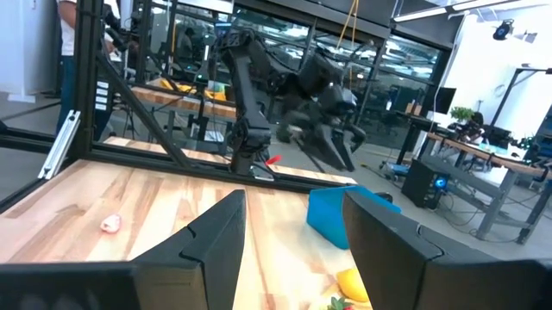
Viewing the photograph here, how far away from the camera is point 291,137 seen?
0.469m

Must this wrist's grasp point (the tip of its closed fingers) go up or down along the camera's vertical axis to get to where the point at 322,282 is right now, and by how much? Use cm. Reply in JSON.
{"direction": "down", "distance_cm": 17.8}

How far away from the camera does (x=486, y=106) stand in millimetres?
4375

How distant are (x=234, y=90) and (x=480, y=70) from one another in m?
5.246

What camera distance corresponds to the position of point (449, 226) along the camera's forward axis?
3.047 metres

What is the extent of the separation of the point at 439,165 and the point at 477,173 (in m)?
0.479

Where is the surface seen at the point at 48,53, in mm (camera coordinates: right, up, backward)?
(-2954, 1320, -3633)

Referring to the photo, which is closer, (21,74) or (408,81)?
(21,74)

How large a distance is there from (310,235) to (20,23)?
4.406 meters

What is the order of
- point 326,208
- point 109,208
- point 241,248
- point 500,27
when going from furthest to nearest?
point 500,27, point 326,208, point 109,208, point 241,248

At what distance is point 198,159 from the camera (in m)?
0.728

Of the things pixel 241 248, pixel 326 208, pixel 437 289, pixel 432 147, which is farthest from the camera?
pixel 432 147

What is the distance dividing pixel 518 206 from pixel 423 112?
1.763 meters

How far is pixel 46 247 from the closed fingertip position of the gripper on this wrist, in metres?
0.405

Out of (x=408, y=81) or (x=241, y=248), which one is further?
(x=408, y=81)

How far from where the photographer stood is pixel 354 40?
14.881ft

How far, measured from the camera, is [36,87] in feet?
11.813

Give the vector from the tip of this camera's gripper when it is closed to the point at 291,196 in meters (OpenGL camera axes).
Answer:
(0.032, -0.088, -0.591)

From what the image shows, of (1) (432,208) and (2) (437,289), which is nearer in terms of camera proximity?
(2) (437,289)

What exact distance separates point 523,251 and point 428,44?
3.408 m

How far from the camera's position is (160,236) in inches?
17.13

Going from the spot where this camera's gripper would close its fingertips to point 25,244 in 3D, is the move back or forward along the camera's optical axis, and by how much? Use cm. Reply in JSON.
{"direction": "forward", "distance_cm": 24.4}

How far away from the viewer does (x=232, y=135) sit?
27.25 inches

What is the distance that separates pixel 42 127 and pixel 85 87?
3093 millimetres

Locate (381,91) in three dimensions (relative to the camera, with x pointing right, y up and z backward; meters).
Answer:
(1.853, 1.077, -4.795)

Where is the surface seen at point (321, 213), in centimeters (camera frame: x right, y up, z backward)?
(9.4, -11.7, -55.8)

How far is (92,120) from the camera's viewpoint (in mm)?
597
